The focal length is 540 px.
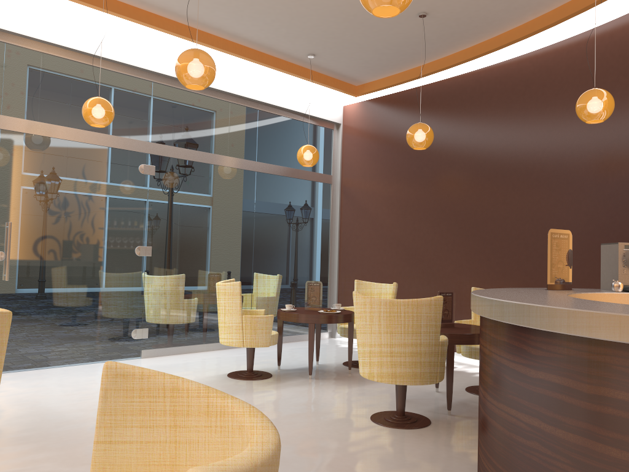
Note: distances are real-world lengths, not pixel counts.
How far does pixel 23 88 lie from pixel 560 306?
18.7 feet

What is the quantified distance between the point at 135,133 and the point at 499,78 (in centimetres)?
455

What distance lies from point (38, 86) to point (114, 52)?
96 cm

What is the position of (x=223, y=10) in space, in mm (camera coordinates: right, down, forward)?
(-1015, -2513, 6063)

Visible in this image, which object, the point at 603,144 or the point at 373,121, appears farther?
the point at 373,121

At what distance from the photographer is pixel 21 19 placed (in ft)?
18.5

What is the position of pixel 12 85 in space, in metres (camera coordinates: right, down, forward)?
(-3.14, -1.57, 5.66)

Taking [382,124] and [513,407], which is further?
[382,124]

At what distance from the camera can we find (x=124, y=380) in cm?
118

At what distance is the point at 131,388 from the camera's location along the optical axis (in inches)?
46.1

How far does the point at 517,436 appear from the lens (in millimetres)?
2397

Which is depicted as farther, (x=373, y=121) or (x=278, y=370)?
(x=373, y=121)

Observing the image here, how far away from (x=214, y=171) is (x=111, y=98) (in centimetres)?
159

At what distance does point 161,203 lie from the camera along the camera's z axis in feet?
22.3

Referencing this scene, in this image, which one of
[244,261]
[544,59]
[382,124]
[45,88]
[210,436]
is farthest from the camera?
[382,124]

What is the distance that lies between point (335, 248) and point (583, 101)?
4.91m

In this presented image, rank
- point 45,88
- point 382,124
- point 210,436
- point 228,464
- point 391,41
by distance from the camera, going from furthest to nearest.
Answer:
point 382,124 → point 391,41 → point 45,88 → point 210,436 → point 228,464

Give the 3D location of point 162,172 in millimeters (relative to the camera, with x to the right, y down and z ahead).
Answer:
(-1904, -796, 6824)

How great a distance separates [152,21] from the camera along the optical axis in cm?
618

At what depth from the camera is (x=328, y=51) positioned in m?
7.18

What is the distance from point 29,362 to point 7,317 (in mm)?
3921

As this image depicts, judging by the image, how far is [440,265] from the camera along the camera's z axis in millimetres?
7410

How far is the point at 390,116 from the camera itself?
8235 millimetres
